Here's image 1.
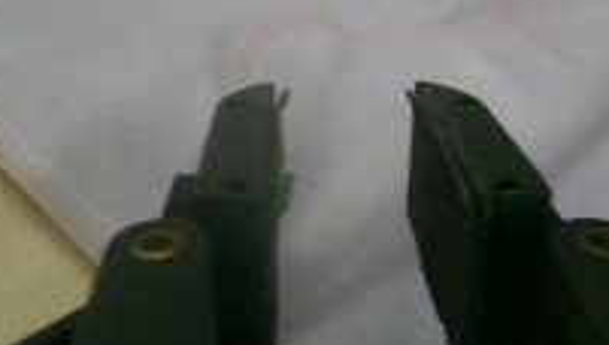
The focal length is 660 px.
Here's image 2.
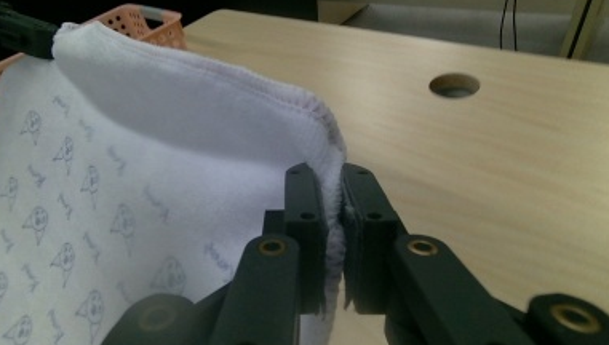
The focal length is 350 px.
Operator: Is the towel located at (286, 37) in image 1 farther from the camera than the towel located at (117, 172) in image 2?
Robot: No.
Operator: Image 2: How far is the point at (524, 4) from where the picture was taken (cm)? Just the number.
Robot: 120.3
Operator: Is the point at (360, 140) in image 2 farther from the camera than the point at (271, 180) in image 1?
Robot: Yes.
